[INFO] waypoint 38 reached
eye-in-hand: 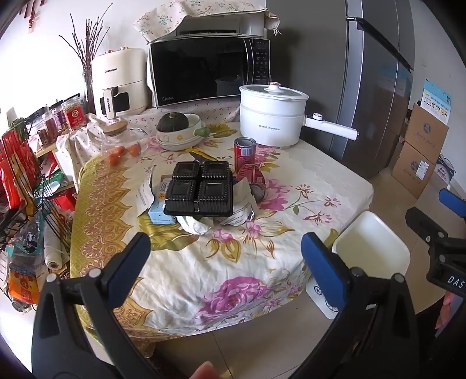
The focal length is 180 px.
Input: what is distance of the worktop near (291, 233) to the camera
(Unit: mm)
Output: 300mm
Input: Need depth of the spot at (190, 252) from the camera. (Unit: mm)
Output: 282mm
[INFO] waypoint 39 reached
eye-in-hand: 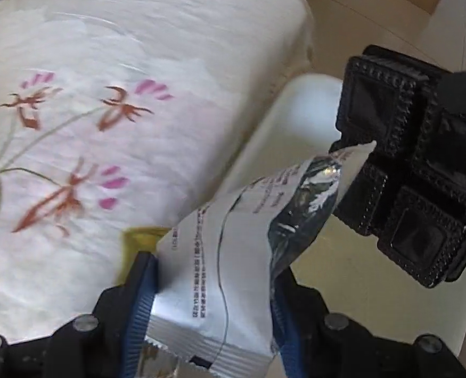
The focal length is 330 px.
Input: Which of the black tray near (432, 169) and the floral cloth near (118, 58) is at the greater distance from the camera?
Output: the floral cloth
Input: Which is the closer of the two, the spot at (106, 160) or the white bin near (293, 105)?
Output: the spot at (106, 160)
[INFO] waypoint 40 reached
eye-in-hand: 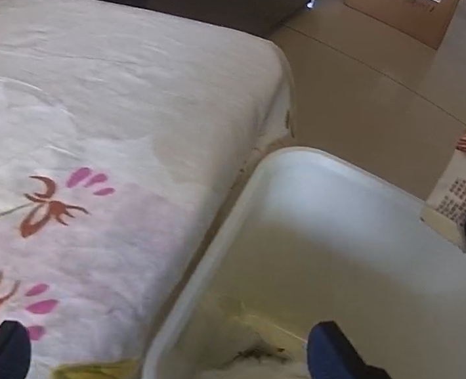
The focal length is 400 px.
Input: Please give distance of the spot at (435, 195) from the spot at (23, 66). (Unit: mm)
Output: 261mm
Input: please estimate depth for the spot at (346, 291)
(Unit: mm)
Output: 375mm
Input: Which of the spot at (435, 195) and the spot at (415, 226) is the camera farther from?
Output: the spot at (415, 226)
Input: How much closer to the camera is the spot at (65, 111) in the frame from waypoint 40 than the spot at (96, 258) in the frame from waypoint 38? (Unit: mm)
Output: 35mm
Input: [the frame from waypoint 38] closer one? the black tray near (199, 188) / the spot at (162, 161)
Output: the black tray near (199, 188)
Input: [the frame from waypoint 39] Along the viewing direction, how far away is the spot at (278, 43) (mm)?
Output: 227mm
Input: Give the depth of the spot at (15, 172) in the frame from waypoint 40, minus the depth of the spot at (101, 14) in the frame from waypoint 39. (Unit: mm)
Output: -46mm
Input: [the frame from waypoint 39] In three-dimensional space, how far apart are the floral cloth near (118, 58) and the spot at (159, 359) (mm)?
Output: 225mm
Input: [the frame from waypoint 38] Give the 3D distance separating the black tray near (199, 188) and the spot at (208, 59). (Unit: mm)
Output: 489mm
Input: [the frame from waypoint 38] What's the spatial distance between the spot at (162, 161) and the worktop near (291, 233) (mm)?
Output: 401mm
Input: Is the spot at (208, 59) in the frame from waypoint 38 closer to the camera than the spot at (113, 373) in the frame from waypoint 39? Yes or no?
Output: no
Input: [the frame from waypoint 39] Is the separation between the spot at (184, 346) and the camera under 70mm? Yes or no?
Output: no
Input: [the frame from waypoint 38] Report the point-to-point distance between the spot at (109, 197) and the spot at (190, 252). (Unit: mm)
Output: 266mm
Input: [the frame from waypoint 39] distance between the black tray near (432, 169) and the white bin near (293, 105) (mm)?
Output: 163mm
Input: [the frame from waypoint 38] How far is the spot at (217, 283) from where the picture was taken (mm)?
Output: 241mm
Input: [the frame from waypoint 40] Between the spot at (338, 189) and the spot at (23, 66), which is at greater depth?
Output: the spot at (338, 189)
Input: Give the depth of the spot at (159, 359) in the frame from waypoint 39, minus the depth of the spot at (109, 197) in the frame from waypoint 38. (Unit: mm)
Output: -159mm
